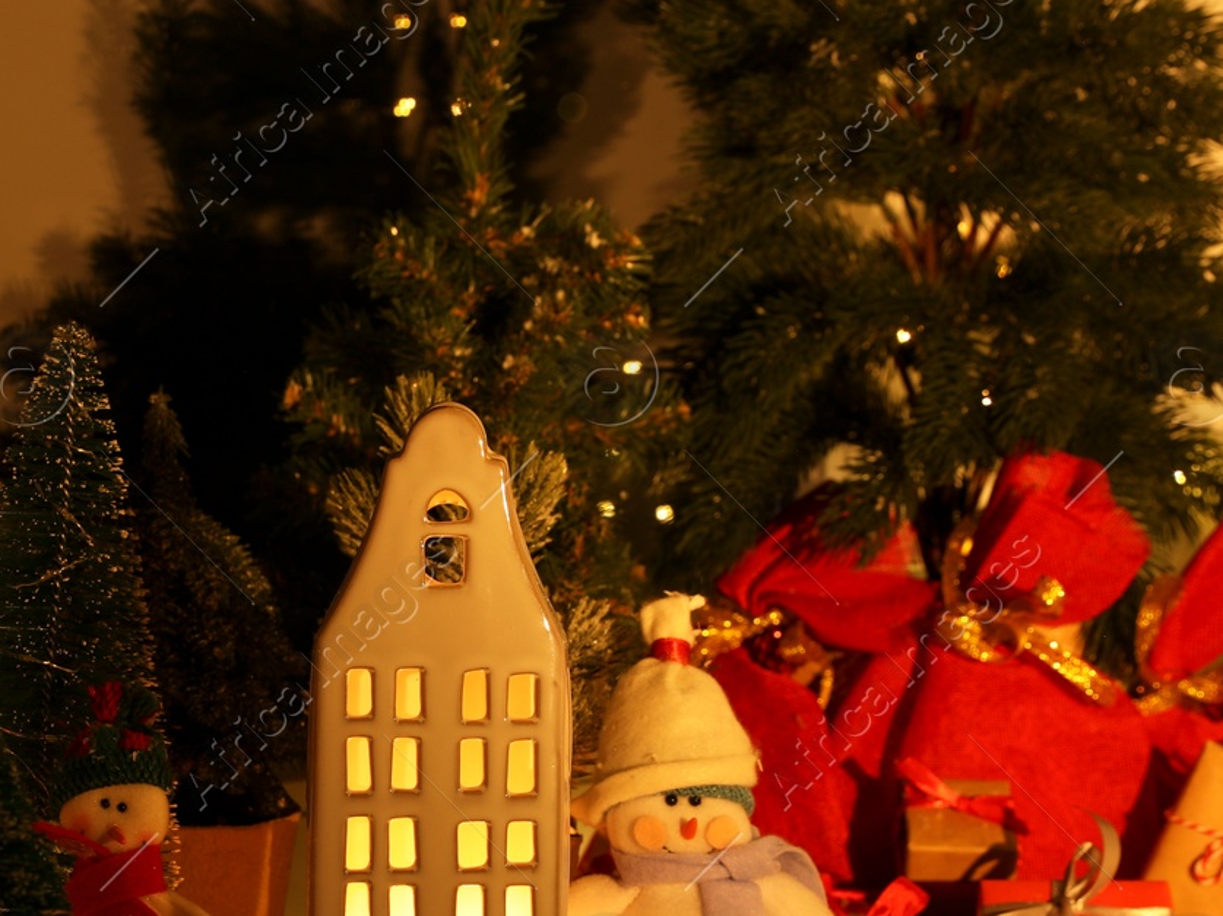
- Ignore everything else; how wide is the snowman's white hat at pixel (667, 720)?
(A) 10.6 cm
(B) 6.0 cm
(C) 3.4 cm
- (B)
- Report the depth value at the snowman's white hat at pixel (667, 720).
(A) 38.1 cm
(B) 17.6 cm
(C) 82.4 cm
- (C)
